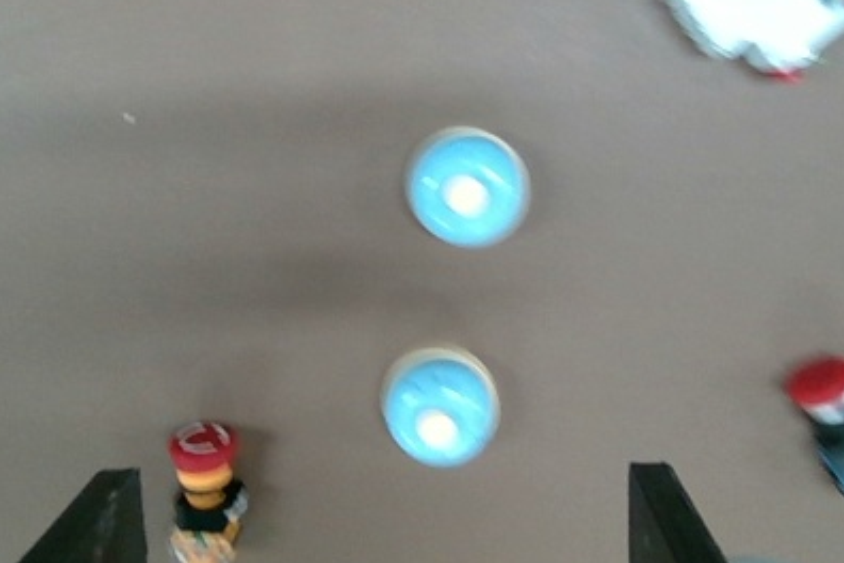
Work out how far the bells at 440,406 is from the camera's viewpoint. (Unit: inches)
17.3 inches
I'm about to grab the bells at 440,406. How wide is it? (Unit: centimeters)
6.4 centimeters
